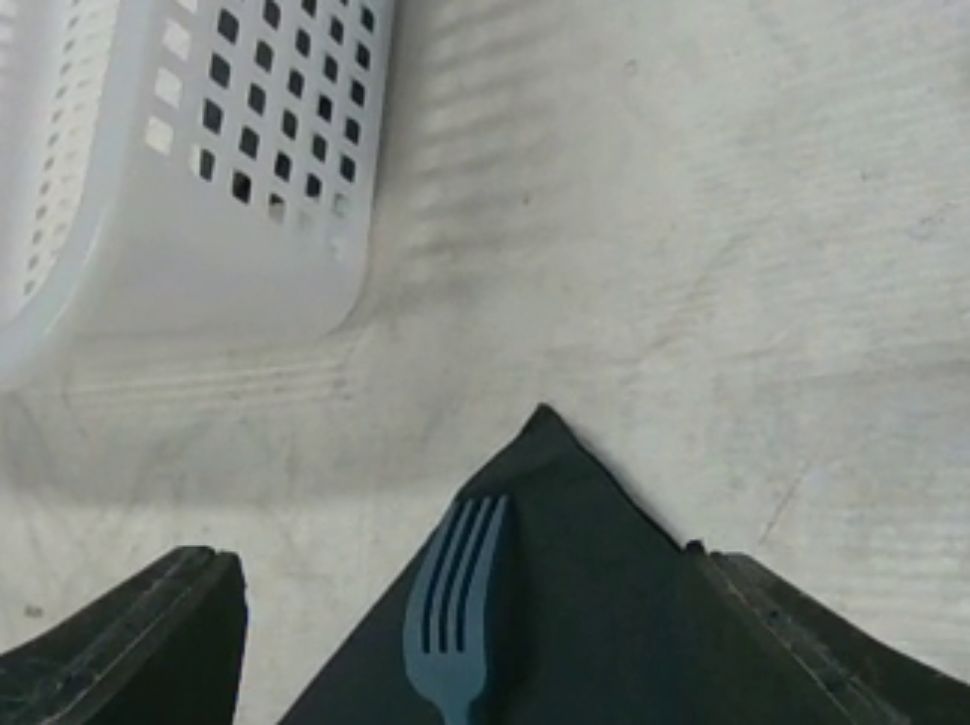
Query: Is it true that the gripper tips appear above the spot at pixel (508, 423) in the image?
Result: no
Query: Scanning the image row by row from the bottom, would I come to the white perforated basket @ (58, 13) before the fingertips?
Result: no
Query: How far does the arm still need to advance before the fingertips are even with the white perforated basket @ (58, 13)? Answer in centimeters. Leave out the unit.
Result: 33.0
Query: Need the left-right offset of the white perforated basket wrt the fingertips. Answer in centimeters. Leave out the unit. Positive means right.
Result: -15.4
